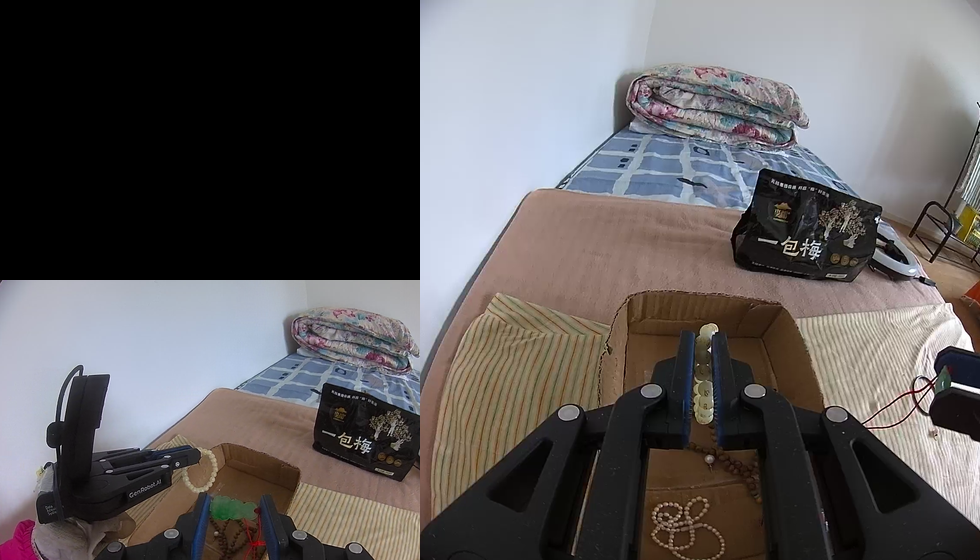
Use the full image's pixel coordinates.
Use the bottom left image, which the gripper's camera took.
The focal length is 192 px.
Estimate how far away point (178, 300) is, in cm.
40.8
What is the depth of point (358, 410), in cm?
30.2
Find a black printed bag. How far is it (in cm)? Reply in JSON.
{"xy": [367, 440], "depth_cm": 30.7}
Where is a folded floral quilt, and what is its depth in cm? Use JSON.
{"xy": [355, 338], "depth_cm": 72.2}
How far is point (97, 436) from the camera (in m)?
0.385
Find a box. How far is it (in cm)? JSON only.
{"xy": [281, 477], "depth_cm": 32.4}
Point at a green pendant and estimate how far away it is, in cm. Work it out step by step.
Pixel: (232, 507)
Edges: (232, 520), (234, 499)
Size in pixels = sqrt((234 - 232)**2 + (520 - 499)**2) = 21 px
Physical size ~ 1.4 cm
Distance from the camera = focal length * physical size / size in pixels = 192 * 1.4 / 21 = 12.8 cm
